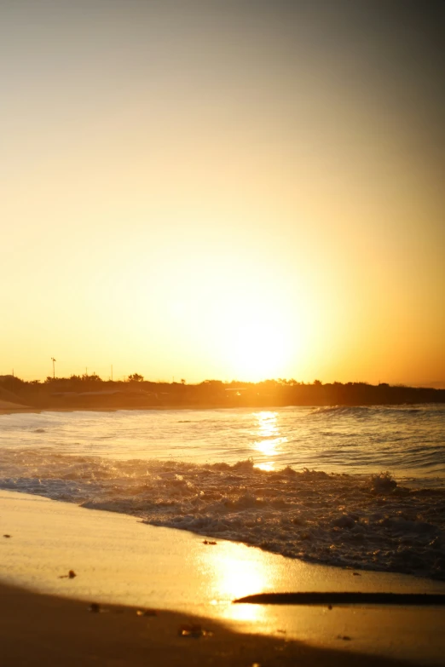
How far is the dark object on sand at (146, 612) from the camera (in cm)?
446.5
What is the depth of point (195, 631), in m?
4.07
